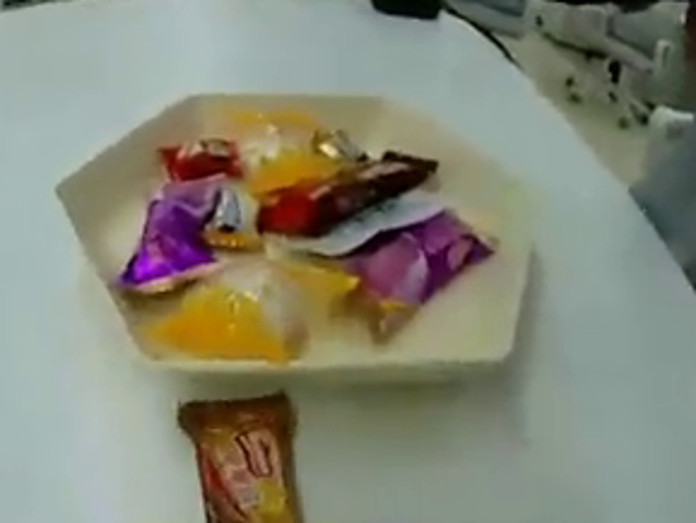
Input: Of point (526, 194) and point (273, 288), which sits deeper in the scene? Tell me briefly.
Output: My answer is point (526, 194).
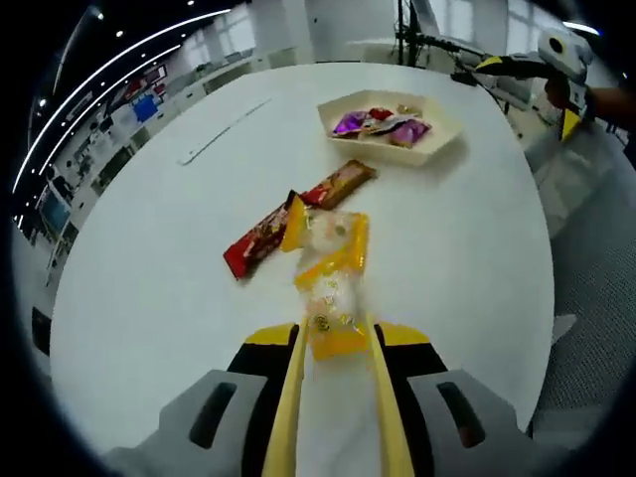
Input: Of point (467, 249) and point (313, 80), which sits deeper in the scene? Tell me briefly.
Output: My answer is point (313, 80).
